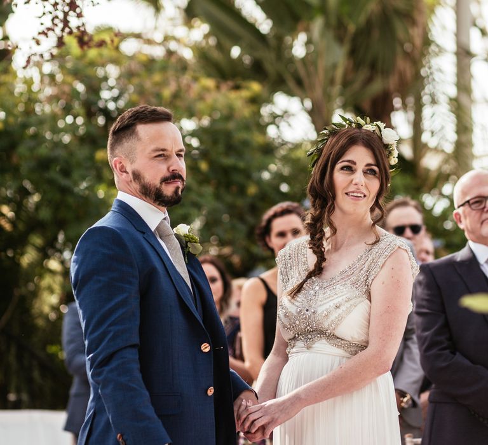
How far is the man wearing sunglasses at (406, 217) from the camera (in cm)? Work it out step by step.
Opposite edges: (407, 197), (407, 240)
Real size ≈ 30.8 cm
Size in the image = 240 − 197 = 43 px
Focal length ≈ 830 px
Distance from the camera = focal length × real size ÷ size in the image = 830 × 30.8 ÷ 43 = 594.5 cm
